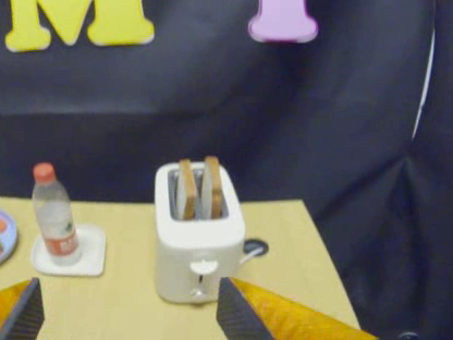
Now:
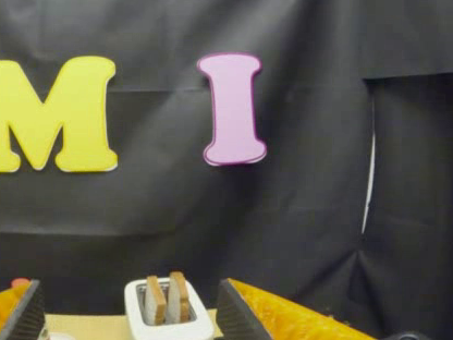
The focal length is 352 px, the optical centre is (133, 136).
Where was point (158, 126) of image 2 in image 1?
out of view
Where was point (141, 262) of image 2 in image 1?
[178, 141]
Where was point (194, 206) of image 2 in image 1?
[237, 84]
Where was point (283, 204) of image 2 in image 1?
[332, 93]
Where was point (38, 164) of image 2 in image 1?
[70, 38]
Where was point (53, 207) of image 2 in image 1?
[88, 84]
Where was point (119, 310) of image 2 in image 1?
[149, 198]
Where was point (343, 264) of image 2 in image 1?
[389, 169]
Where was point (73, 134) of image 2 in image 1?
[105, 5]
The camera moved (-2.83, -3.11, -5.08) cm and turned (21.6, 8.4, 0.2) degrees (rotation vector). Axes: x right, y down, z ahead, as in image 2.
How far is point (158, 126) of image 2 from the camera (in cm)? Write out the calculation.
Same point in image 1: out of view, so can't triangulate
Estimated depth ≈ 83.9 cm
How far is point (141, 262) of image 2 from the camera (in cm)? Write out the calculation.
Same point in image 1: (178, 141)
Lens distortion: too large to triangulate
Estimated depth ≈ 82.2 cm
